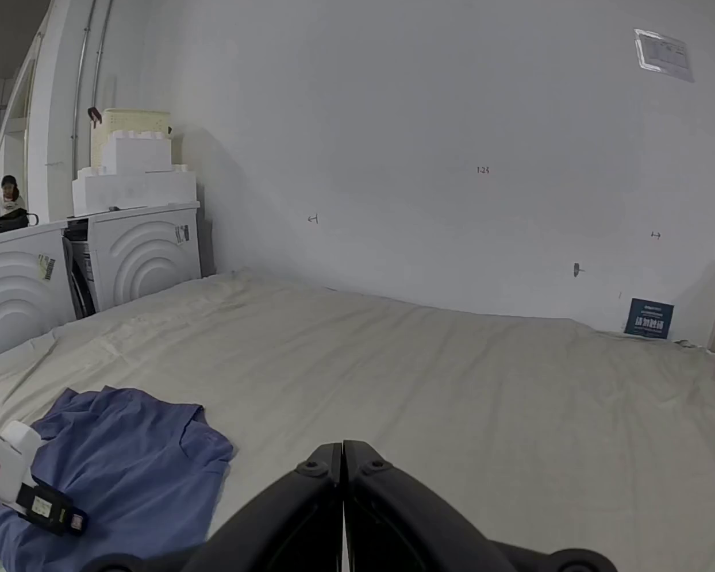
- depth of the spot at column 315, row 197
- About 1.270m
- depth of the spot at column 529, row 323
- About 0.915m
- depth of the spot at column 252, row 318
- About 0.892m
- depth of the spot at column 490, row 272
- About 1.038m
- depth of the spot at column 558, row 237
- About 0.915m
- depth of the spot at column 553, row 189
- About 0.891m
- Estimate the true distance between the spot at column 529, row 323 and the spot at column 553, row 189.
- About 0.429m
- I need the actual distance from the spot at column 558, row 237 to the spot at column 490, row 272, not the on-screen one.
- About 0.259m
